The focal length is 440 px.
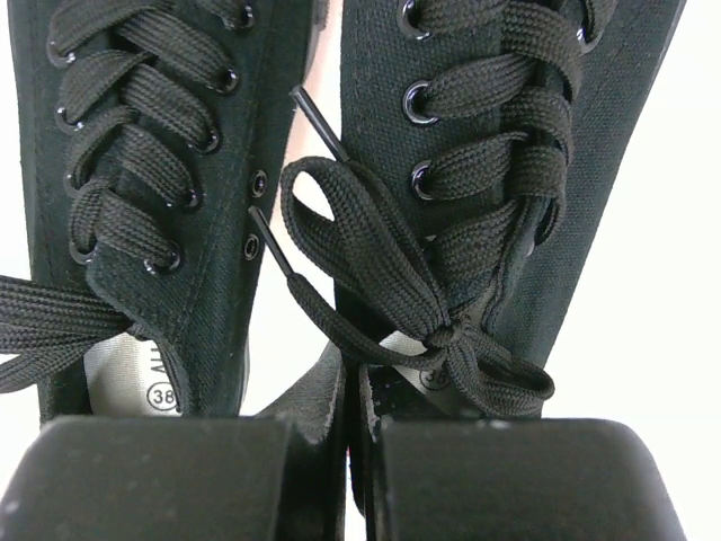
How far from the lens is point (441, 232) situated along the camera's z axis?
10.3 centimetres

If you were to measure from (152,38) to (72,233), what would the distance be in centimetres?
5.1

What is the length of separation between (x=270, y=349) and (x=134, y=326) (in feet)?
0.25

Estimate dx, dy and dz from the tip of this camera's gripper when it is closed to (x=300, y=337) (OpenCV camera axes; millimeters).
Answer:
(-23, 7, 40)

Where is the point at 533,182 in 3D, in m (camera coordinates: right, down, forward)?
(0.040, -0.021, 0.101)

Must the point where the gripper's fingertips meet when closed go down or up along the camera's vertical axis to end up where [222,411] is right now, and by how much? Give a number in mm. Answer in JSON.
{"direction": "down", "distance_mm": 26}

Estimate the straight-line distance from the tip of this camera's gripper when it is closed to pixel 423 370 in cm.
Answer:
4.5

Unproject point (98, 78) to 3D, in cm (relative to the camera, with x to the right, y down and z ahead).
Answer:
(-6.2, -4.6, 10.5)

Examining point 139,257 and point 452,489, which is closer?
point 452,489

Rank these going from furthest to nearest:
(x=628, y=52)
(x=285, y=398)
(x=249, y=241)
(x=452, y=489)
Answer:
(x=249, y=241)
(x=628, y=52)
(x=285, y=398)
(x=452, y=489)

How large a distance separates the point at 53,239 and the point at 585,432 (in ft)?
0.42

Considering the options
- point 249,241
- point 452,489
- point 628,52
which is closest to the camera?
point 452,489

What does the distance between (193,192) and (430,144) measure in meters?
0.06

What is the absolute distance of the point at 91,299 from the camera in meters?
0.10

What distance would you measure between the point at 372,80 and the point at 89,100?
2.68 inches

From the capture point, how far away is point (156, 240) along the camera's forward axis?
0.10m

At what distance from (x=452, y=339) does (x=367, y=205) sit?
0.124 feet

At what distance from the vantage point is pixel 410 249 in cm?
10.1

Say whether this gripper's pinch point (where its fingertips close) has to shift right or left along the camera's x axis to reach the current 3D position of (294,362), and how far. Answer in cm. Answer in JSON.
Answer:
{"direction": "left", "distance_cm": 2.6}

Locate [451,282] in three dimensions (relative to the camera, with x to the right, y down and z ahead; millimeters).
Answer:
(22, 2, 104)

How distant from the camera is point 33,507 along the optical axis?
3.0cm

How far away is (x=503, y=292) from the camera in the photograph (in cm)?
11.1

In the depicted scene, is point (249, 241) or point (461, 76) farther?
point (249, 241)

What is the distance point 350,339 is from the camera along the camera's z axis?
104mm

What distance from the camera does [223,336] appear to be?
0.13 metres

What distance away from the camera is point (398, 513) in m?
0.03
